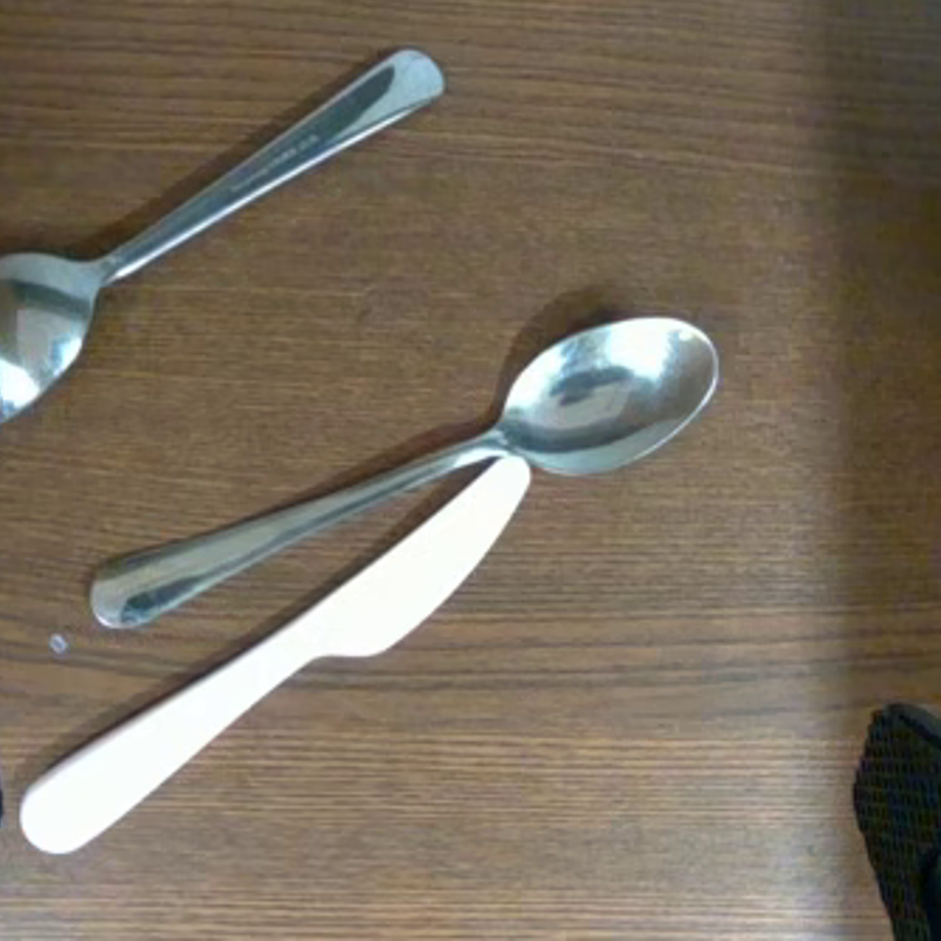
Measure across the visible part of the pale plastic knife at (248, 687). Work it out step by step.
True span ≈ 17.3 cm
Edge pixels: (28, 839), (520, 501)
Span in pixels = √((520 - 28)² + (839 - 501)²) = 597 px
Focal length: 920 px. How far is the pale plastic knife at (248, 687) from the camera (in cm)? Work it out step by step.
Depth = focal length · true span / span in pixels = 920 · 17.3 / 597 = 26.7 cm
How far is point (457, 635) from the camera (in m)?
0.273
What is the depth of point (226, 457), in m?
0.275
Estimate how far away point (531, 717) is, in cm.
27.1
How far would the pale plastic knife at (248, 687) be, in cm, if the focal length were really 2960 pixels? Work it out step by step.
Depth = focal length · true span / span in pixels = 2960 · 17.3 / 597 = 85.8 cm
